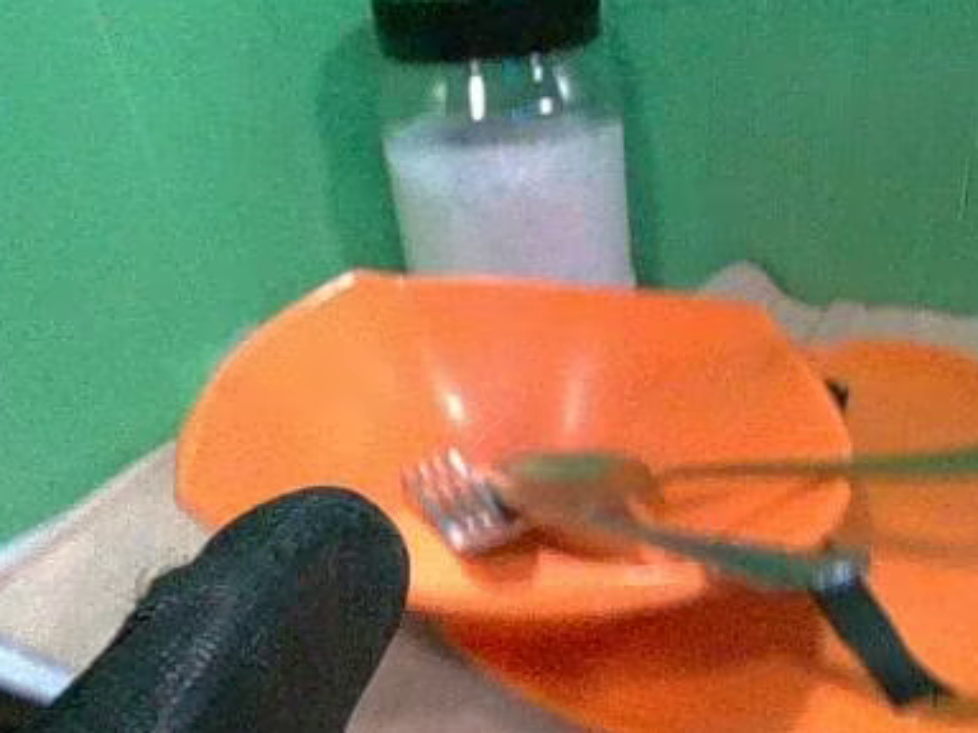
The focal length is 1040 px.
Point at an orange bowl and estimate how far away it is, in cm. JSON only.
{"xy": [383, 372], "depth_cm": 34.1}
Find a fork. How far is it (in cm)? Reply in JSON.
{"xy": [480, 512], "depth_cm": 32.4}
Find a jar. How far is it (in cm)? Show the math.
Position in the image: (503, 131)
Edges: (382, 137), (621, 120)
Apparent size = sqrt((621 - 382)^2 + (137 - 120)^2) = 240 px
Real size ≈ 10.2 cm
Depth = focal length * real size / apparent size = 1040 * 10.2 / 240 = 44.2 cm
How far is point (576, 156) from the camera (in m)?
0.435
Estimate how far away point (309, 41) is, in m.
0.433
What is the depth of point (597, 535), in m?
0.306
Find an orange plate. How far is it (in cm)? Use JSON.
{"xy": [739, 680], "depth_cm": 27.1}
